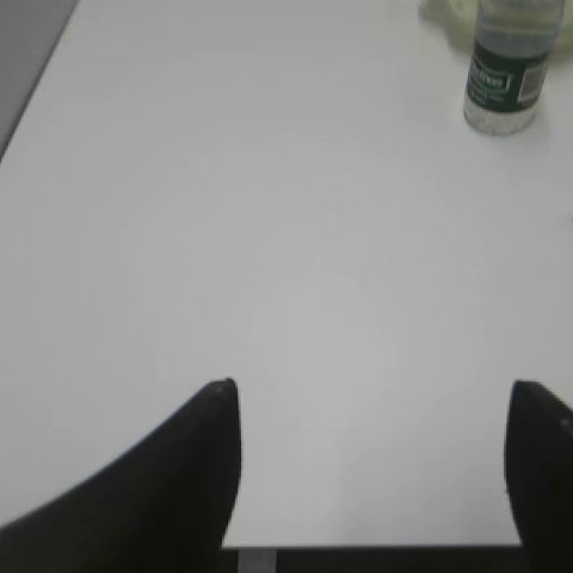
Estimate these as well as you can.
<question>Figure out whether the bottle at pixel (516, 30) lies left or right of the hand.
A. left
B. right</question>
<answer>B. right</answer>
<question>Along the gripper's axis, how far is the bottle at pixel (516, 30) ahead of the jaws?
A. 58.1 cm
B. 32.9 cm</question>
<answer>B. 32.9 cm</answer>
